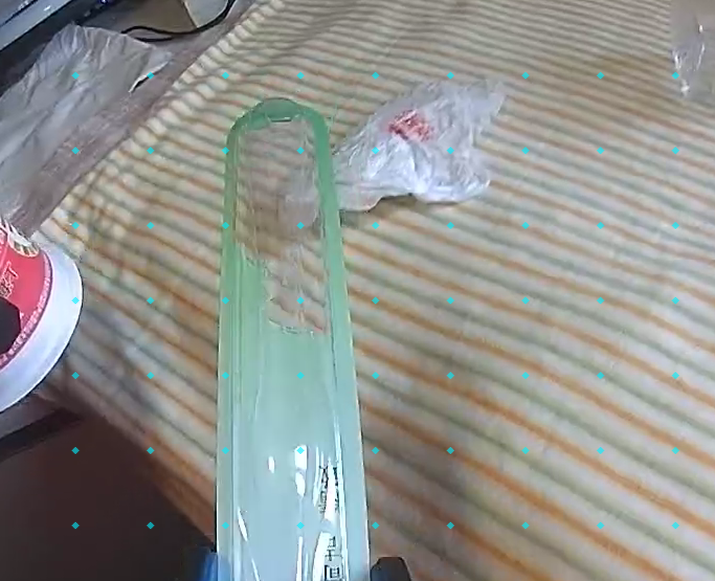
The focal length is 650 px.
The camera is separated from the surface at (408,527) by 188mm.
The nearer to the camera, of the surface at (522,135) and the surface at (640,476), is the surface at (640,476).
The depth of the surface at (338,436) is 130mm.
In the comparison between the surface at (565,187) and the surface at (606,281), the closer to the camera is the surface at (606,281).
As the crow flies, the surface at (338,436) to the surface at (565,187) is 171mm.
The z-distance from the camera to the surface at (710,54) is 242mm.
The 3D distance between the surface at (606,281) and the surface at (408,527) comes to 110mm.
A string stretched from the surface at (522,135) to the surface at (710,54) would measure 98mm.
